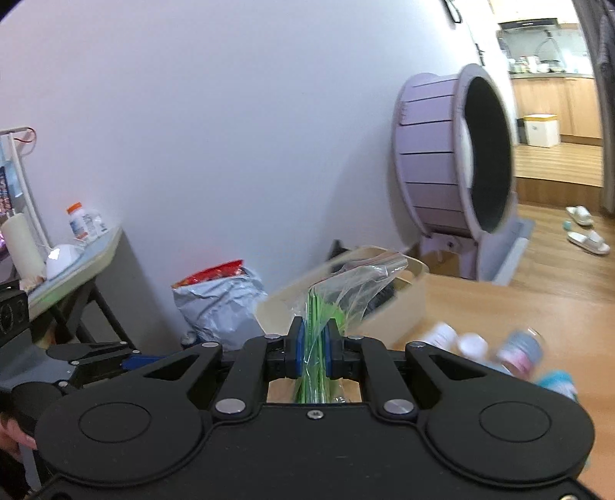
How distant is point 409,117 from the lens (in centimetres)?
95.1

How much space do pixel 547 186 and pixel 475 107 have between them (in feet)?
2.615

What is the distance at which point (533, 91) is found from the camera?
2.009 metres

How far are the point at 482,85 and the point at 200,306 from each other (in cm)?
142.4

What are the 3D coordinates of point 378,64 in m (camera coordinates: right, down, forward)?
(0.280, -0.838, 1.042)

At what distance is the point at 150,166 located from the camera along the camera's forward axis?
65.8 cm

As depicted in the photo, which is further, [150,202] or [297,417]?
[150,202]

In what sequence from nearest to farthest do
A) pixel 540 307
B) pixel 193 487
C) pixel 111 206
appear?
pixel 193 487 < pixel 540 307 < pixel 111 206

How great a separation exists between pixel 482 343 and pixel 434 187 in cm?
85.5

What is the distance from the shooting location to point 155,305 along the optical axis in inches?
28.79

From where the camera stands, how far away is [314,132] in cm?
93.9

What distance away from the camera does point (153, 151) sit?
0.654 metres

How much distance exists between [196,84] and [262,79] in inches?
8.55

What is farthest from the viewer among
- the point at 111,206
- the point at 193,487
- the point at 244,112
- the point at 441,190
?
the point at 441,190

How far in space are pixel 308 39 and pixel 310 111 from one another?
0.975 feet

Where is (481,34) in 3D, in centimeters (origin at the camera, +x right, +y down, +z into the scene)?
(149.4, -196.9, 165.8)

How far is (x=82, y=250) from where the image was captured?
37.3 cm

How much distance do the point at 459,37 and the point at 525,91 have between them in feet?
4.615

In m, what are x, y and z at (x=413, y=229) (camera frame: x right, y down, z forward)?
(0.493, -0.127, 1.366)

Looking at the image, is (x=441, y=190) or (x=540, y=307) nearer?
(x=540, y=307)

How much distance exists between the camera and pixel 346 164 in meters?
1.042

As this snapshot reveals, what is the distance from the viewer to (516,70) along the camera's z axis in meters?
2.063

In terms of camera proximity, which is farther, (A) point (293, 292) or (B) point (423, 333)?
(A) point (293, 292)
